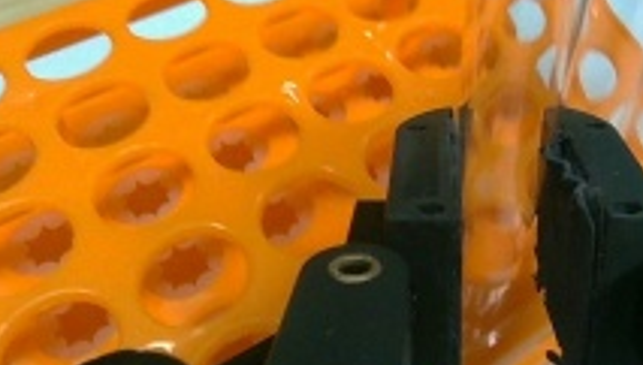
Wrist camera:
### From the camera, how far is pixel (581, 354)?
Roughly 77 millimetres

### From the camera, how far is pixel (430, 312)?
Roughly 80 millimetres

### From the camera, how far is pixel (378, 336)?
Roughly 62 millimetres

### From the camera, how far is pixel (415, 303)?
Roughly 80 millimetres

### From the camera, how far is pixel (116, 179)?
Roughly 135 millimetres

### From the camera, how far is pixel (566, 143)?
Roughly 85 millimetres

